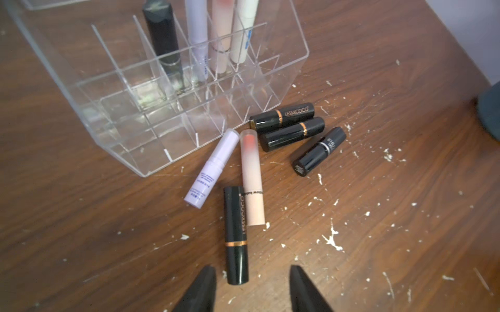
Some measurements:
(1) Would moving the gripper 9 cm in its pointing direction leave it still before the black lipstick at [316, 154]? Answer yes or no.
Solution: yes
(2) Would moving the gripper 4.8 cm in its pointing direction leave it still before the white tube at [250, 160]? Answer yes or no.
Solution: yes
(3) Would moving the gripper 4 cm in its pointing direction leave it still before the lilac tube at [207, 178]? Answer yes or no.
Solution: yes
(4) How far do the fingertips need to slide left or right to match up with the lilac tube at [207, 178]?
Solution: left by 0.040 m
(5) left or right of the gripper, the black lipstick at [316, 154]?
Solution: right
